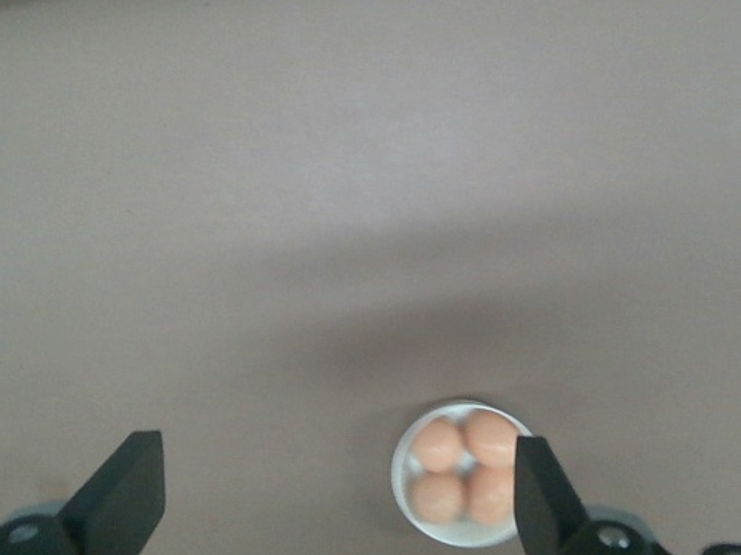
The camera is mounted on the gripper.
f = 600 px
Tell me the gap between the fingertips and the egg at pixel [437, 447]. Tell me briefly. approx 0.334 metres
